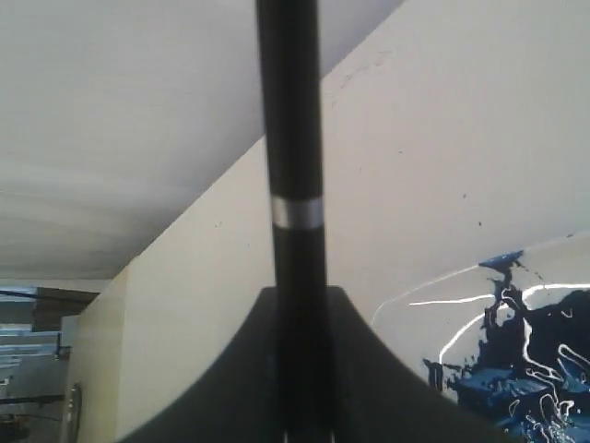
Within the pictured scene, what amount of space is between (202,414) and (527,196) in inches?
9.55

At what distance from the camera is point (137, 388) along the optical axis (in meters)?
0.933

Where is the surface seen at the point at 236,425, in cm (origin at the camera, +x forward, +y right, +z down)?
(6.5, -0.8, 3.2)

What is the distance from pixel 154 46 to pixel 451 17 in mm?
366

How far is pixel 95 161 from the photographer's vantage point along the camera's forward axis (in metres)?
0.854

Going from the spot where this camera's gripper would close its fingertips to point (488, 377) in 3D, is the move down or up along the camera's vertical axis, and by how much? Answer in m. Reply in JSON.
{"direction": "down", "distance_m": 0.064}

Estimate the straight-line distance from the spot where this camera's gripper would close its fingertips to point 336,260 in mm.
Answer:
290

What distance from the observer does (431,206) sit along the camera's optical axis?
320 millimetres

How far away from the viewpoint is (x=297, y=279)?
9.2 cm

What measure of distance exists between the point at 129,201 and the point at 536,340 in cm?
97.3

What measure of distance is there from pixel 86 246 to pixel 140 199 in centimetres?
47.3

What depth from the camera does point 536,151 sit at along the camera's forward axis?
0.853 feet

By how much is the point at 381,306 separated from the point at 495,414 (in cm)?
11.2

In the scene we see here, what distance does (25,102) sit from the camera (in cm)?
66.4

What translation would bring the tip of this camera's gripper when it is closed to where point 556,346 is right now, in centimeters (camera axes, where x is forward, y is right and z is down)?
(10.7, 12.8, 3.8)

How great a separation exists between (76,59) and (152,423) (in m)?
0.607

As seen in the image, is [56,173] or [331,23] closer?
[331,23]

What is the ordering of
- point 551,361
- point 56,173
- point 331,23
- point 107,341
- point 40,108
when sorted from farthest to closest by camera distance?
point 107,341 > point 56,173 > point 40,108 > point 331,23 > point 551,361

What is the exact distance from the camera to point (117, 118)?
28.21 inches

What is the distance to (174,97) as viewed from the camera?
0.666 meters

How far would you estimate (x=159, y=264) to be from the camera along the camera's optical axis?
0.938m

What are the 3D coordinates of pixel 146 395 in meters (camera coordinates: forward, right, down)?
(0.872, -0.281, 0.368)

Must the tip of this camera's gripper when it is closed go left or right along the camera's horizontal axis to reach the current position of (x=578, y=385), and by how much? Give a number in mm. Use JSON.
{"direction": "right", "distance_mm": 133}

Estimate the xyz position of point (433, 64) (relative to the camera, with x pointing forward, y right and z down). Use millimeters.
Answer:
(344, 105, -103)

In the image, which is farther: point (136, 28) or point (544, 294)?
point (136, 28)

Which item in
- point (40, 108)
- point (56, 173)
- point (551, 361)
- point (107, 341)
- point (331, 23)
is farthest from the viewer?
point (107, 341)

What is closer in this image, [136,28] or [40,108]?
[136,28]
